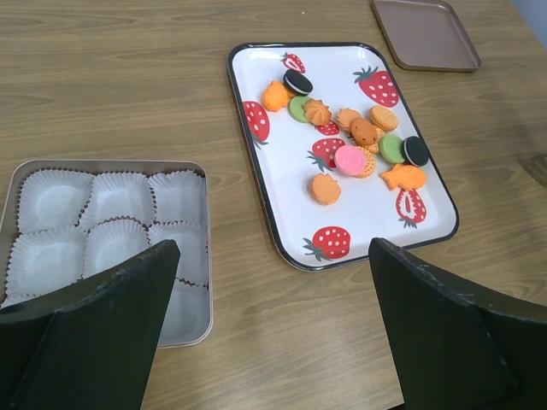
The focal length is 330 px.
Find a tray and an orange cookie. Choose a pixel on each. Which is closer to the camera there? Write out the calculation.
Tray: at (369, 211), depth ≈ 44.6 cm
Orange cookie: at (382, 117), depth ≈ 49.4 cm
Compare the depths: 44.6 < 49.4
Closer to the camera: tray
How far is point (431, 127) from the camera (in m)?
0.539
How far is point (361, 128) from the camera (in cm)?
47.2
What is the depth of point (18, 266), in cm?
31.3
